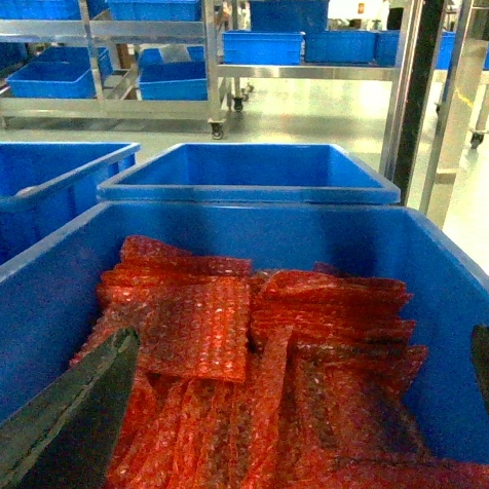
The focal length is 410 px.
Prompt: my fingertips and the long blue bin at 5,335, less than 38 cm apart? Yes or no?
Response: Yes

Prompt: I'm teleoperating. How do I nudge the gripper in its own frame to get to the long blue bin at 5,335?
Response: 18.5 cm left, 11.6 cm down and 12.9 cm forward

